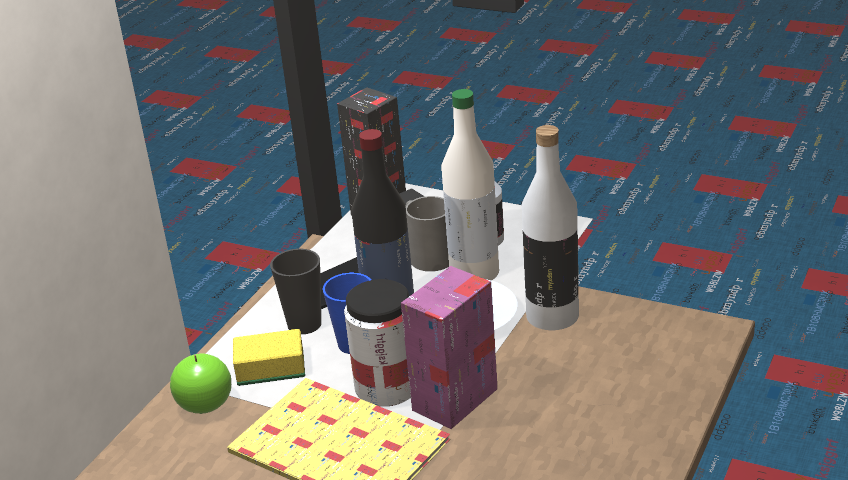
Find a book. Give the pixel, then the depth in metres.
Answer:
[337,438], 1.703 metres

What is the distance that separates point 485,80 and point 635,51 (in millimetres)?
534

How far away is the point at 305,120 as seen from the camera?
133.76 inches

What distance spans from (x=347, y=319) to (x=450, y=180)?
303 mm

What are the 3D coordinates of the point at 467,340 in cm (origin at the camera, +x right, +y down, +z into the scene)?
(5.5, 12.8, 168.0)

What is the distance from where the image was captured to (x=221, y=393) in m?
1.752

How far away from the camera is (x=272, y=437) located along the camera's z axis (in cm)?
171.4

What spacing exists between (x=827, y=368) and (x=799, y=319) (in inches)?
7.53

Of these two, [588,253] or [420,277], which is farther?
[588,253]

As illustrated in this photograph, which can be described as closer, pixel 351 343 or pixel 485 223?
pixel 351 343

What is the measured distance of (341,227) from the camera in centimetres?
216.0

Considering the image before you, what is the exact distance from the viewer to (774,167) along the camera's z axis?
3.751m

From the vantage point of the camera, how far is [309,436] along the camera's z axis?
1710mm

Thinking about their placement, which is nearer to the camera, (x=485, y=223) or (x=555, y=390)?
(x=555, y=390)

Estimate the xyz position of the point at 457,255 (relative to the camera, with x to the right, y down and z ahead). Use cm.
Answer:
(5.0, 2.3, 197.2)

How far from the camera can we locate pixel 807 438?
9.152 ft

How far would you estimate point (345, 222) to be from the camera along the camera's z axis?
217.3cm

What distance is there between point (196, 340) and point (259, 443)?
1.588 metres

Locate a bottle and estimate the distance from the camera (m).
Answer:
(469,195), 1.907 m
